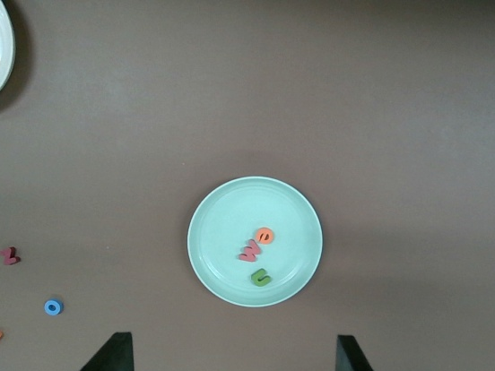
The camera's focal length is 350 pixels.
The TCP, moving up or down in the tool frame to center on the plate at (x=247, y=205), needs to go 34 millimetres up.
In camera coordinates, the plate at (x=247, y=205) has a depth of 519 millimetres.
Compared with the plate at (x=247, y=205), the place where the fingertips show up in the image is lower.
